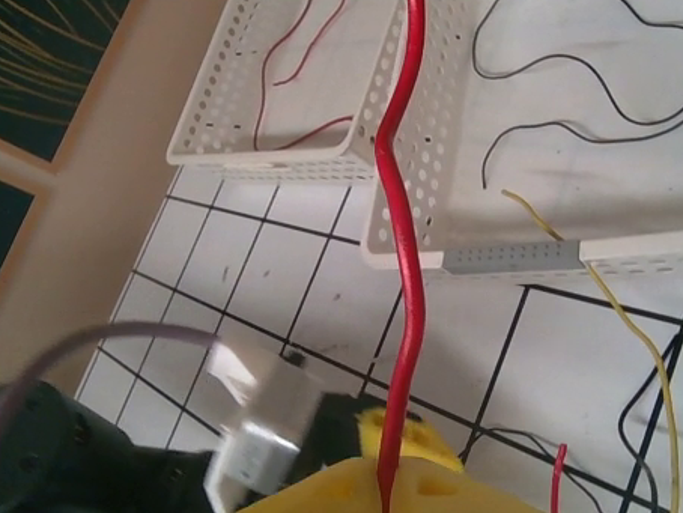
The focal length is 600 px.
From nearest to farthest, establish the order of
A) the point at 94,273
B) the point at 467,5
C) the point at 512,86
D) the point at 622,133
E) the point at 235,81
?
the point at 622,133 → the point at 512,86 → the point at 467,5 → the point at 235,81 → the point at 94,273

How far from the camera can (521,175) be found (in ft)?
1.386

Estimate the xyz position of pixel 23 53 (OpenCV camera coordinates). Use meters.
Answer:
(-0.359, -0.229, 0.693)

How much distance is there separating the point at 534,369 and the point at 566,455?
0.055 m

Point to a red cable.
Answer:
[403, 205]

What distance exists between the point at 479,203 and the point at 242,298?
0.257 metres

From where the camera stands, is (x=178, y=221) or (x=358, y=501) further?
(x=178, y=221)

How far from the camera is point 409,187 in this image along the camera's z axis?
0.431 m

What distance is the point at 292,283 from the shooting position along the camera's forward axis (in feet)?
1.777

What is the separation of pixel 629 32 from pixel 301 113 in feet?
1.063

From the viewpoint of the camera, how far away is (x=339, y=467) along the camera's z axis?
0.279 feet

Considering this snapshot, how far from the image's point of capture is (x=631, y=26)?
1.328 feet

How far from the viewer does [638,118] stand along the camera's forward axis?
0.378 metres

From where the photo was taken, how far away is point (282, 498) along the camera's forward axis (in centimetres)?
7.6

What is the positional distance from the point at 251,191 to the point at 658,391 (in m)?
0.440

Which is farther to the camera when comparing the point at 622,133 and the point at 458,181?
the point at 458,181

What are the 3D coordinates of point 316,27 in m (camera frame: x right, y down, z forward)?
(-0.027, -0.251, 0.662)

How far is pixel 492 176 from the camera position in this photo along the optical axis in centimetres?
43.8
